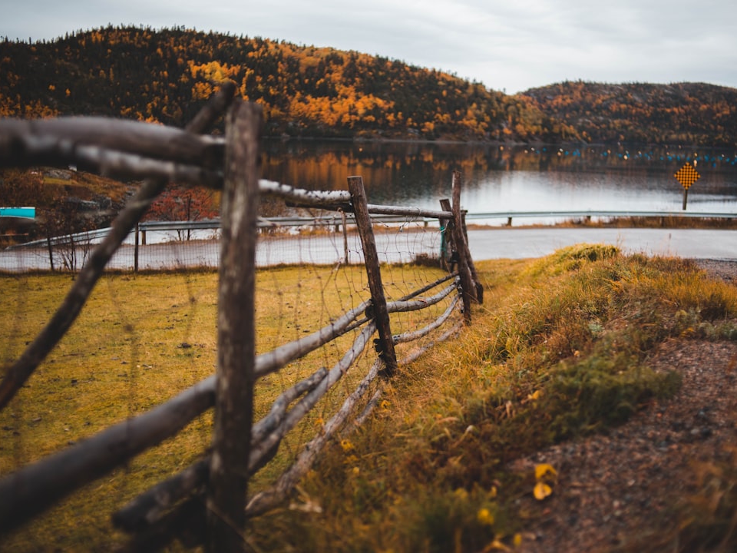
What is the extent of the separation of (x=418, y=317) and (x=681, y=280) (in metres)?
4.04

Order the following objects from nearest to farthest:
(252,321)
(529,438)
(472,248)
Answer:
(252,321) → (529,438) → (472,248)

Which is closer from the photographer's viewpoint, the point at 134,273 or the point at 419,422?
the point at 419,422

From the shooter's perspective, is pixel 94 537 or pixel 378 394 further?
pixel 378 394

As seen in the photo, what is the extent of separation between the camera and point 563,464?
112 inches

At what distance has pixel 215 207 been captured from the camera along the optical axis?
95.8 feet

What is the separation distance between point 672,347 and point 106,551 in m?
4.39

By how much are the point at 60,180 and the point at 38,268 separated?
2430 centimetres

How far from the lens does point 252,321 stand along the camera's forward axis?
221 centimetres

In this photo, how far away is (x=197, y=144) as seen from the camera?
205 centimetres

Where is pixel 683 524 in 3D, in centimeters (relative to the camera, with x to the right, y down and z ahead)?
(133, 104, 205)

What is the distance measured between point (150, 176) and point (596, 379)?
2959mm

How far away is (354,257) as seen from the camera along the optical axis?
16.2 metres

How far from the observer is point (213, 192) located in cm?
3004

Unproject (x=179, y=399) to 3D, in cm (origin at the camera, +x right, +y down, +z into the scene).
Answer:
(-84, 55, 222)

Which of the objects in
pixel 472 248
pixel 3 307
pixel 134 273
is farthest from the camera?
pixel 472 248

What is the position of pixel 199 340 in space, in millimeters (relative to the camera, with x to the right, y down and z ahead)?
(-2452, 929, 7247)

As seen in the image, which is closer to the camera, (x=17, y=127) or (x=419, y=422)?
(x=17, y=127)

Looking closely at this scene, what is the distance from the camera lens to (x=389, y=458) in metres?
3.24

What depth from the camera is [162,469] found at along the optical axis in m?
3.98

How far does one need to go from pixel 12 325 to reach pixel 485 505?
815 centimetres

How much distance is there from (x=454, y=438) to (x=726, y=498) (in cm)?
152

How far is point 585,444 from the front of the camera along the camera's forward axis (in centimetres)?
297
